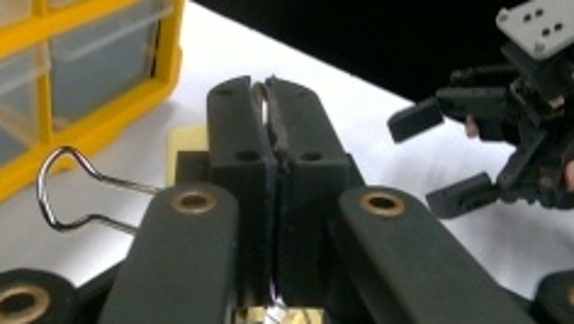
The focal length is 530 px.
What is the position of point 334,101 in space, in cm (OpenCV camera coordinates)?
(4.5, -6.0, 53.1)

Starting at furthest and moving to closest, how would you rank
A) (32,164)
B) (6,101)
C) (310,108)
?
(32,164), (6,101), (310,108)

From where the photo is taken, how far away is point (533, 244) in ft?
1.450

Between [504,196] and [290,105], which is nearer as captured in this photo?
[290,105]

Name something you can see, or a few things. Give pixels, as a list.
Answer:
- cream binder clip [188,137]

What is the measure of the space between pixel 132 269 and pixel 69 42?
280 millimetres

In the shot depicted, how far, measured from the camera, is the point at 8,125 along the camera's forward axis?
306 mm

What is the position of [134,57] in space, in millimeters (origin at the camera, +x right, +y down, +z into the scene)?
(-118, -81, 400)

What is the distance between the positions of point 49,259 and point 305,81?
0.322 m

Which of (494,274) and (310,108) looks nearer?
(310,108)

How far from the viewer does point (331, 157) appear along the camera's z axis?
9.2 centimetres

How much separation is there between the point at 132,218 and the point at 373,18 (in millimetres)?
833

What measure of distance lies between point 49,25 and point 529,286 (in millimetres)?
372

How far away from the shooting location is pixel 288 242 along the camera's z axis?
94 millimetres

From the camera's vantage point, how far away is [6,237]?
0.308 m

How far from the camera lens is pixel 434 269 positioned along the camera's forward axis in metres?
0.068

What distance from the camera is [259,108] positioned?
0.373 ft

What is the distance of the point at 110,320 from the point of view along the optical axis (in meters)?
0.056
